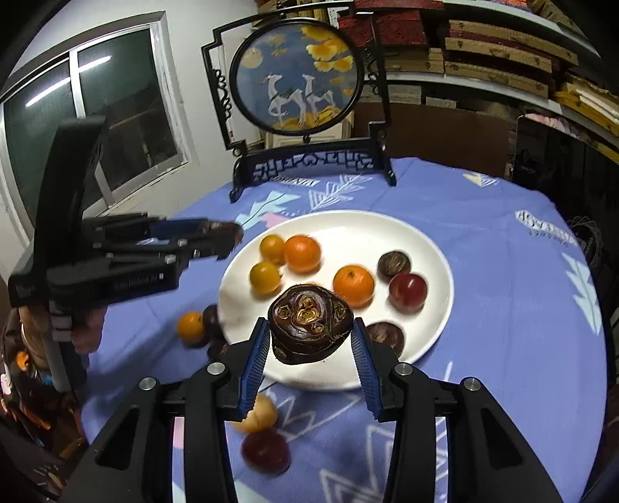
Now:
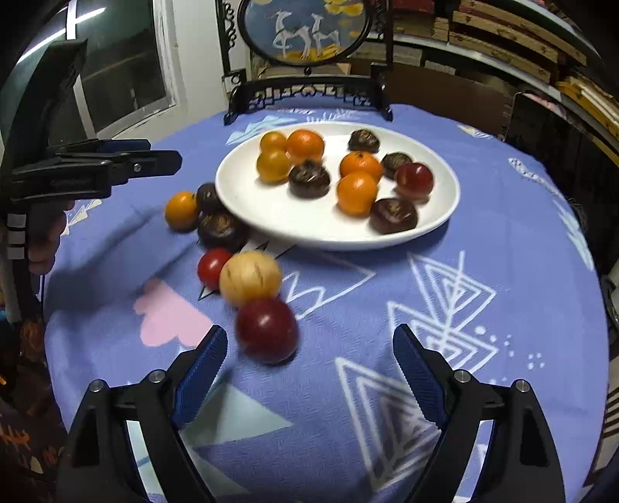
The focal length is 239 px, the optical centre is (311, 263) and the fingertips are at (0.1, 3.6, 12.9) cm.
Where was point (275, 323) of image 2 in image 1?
[270, 453]
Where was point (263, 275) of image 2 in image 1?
[259, 419]
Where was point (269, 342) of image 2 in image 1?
[266, 463]
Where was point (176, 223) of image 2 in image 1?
[187, 339]
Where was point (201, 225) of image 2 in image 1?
[209, 345]
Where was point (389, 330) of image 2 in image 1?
[365, 449]
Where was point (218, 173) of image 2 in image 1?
[220, 290]
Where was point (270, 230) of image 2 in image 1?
[269, 375]
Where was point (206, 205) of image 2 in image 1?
[211, 329]
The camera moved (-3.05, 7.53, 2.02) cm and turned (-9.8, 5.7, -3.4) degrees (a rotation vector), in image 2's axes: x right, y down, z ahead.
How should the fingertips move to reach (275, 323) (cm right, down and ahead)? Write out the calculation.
Match in image 1: (270, 453)
Lens distortion: too large to triangulate
Depth ≈ 11.7 cm
Right of the camera = (x - centre x) × depth / focal length = (275 - 311) × 11.7 / 239 = -1.8 cm
Down from the camera = (y - centre y) × depth / focal length = (323 - 263) × 11.7 / 239 = 2.9 cm
From the fingertips = (right, down, depth) - fingertips = (-1.8, 2.9, 11.7) - (0.1, 3.6, 12.9) = (-1.9, -0.7, -1.2) cm
If I closed now, would that point be between the fingertips? yes
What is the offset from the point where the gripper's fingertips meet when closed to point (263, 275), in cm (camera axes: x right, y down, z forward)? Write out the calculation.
Match in image 1: (259, 419)
Lens distortion: too large to triangulate
Depth ≈ 13.3 cm
Right of the camera = (x - centre x) × depth / focal length = (263 - 311) × 13.3 / 239 = -2.7 cm
Down from the camera = (y - centre y) × depth / focal length = (275 - 263) × 13.3 / 239 = 0.7 cm
From the fingertips = (right, down, depth) - fingertips = (-2.7, 0.7, 13.3) - (0.1, 3.6, 12.9) = (-2.8, -2.9, 0.4) cm
If I closed now, would that point be between the fingertips? no
